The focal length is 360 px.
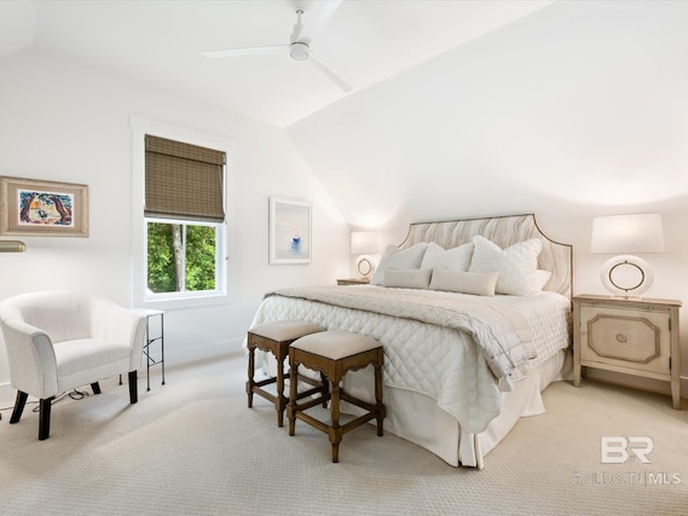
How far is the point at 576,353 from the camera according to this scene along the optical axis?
3.01m

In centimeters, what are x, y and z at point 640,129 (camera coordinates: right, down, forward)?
(224, -97, 278)

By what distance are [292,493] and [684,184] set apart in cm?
353

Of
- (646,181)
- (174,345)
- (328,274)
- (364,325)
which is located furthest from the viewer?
(328,274)

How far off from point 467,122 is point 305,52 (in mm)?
1846

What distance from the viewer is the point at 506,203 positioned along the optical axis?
3864mm

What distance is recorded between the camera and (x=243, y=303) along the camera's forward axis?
4.15m

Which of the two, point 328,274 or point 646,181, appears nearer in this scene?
point 646,181

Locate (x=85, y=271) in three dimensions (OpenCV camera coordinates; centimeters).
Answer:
(-221, 11, 301)

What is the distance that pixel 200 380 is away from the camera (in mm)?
3130

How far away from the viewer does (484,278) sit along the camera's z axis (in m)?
3.12

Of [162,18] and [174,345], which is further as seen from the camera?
[174,345]

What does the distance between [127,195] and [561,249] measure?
409 centimetres

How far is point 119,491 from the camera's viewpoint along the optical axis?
5.44ft

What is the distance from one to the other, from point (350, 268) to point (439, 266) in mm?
2073

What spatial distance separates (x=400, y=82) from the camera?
3.34m

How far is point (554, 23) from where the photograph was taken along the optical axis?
2.44m

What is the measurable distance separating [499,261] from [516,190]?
91 centimetres

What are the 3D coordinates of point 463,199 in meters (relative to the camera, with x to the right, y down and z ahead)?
(1.37, -0.67, 4.15)

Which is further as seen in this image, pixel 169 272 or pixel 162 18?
pixel 169 272

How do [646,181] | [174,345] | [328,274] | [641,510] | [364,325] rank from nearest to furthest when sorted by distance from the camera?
[641,510]
[364,325]
[646,181]
[174,345]
[328,274]

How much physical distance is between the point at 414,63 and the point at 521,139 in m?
1.19

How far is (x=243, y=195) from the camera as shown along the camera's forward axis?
413cm
